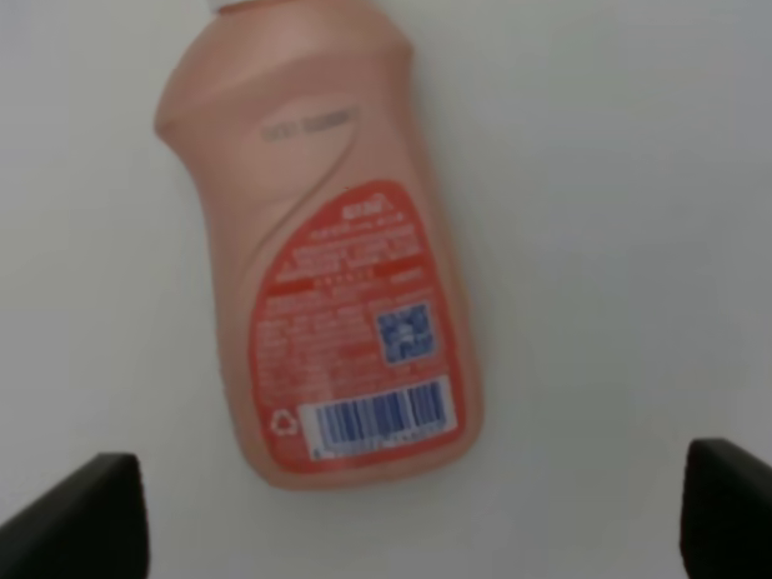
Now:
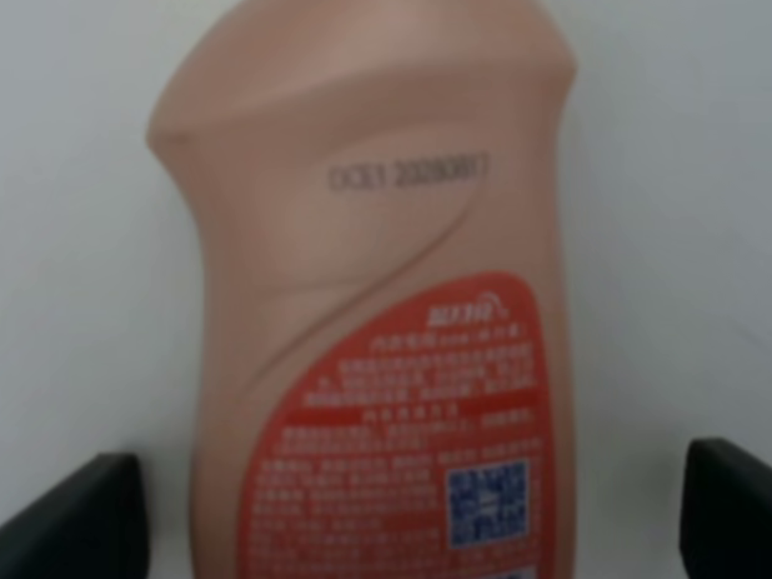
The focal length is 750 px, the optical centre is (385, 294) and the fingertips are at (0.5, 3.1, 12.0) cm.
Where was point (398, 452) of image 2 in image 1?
[340, 305]
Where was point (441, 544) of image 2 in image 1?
[380, 363]
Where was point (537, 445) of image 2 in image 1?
[431, 291]
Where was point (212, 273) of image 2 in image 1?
[207, 206]
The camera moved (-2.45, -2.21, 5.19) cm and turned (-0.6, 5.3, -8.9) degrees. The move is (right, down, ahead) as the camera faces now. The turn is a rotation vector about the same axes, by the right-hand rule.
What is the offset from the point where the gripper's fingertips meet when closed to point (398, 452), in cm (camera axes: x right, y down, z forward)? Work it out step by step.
Same point in image 1: (340, 305)
Lens distortion: small
Without the rotation = (340, 305) rotated by (0.6, -5.3, 8.9) degrees = (270, 285)
Disparity in y = 285 - 452 = -167 px
Pixels from centre = 285 - 294 = -9 px
Depth = (focal length * move down - pixels from centre * move ahead) / disparity = (750 * (-2.21) - (-9) * 5.19) / (-167) = (-1657.5 - (-46.71)) / (-167) = -1610.79 / (-167) = 9.6 cm
Right of the camera = (x - centre x) * depth / focal length = (398 - 385) * 9.6 / 750 = 0.2 cm
Down from the camera = (y - centre y) * depth / focal length = (452 - 294) * 9.6 / 750 = 2.0 cm
From the fingertips = (right, down, depth) - fingertips = (0.2, 2.0, 9.6) - (0.5, 3.1, 12.0) = (-0.3, -1.1, -2.4) cm
Between the fingers? no
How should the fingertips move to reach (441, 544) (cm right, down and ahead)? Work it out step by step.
Same point in image 1: (380, 363)
Lens distortion: small
Without the rotation = (380, 363) rotated by (0.6, -5.3, 8.9) degrees = (301, 348)
Disparity in y = 348 - 544 = -196 px
Pixels from centre = 348 - 294 = 54 px
Depth = (focal length * move down - pixels from centre * move ahead) / disparity = (750 * (-2.21) - 54 * 5.19) / (-196) = (-1657.5 - 280.26) / (-196) = -1937.76 / (-196) = 9.9 cm
Right of the camera = (x - centre x) * depth / focal length = (441 - 385) * 9.9 / 750 = 0.7 cm
Down from the camera = (y - centre y) * depth / focal length = (544 - 294) * 9.9 / 750 = 3.3 cm
From the fingertips = (right, down, depth) - fingertips = (0.7, 3.3, 9.9) - (0.5, 3.1, 12.0) = (0.2, 0.2, -2.1) cm
Between the fingers? yes
